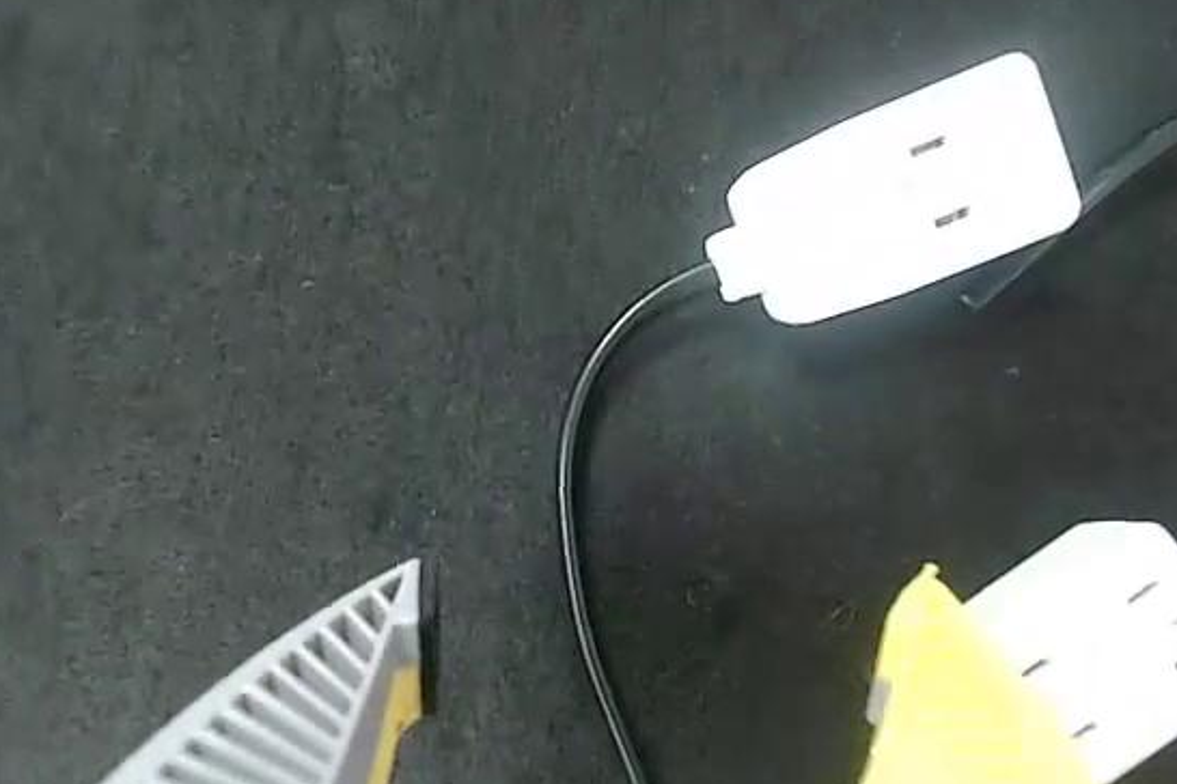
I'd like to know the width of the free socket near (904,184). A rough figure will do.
About 3 cm across.
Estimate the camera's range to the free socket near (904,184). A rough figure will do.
Looks like 16 cm.
